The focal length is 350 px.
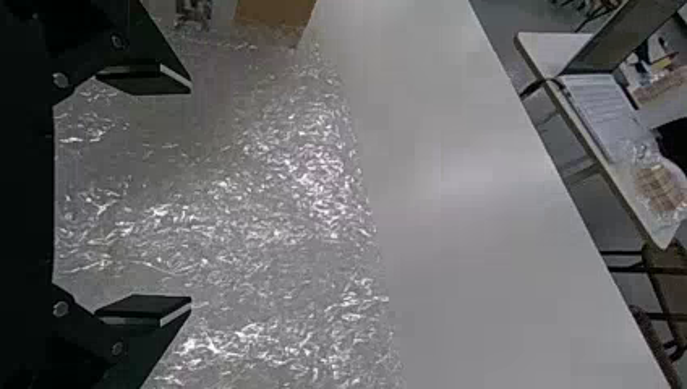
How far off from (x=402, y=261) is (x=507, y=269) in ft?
0.382

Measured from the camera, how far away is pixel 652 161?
2.954 ft

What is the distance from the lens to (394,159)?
30.0 cm

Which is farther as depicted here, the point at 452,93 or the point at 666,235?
the point at 666,235

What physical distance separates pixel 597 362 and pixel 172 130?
0.403 m

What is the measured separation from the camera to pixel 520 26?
2927 mm

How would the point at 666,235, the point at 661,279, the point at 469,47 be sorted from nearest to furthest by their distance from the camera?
the point at 469,47 < the point at 666,235 < the point at 661,279

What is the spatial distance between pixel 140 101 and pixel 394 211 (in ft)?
0.623

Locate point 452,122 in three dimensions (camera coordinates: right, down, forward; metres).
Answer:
(0.107, -0.073, 0.363)

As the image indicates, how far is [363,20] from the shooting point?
1.187 ft

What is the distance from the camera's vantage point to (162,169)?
0.681 ft

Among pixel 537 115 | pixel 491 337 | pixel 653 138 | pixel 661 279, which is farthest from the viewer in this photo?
pixel 537 115

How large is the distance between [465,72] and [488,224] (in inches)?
7.78

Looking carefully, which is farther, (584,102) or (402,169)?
(584,102)

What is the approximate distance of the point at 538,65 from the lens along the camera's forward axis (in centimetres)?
84.6

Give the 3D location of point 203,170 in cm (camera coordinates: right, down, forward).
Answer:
(-9.1, -1.4, 21.9)

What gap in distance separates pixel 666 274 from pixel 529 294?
1.420m

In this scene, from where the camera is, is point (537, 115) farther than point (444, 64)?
Yes

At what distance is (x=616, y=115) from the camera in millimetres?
926

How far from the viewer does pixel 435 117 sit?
0.351 m

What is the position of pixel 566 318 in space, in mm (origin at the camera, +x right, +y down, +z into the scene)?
(201, 117, 323)

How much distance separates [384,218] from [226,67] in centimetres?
16.4

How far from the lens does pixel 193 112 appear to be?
9.18 inches
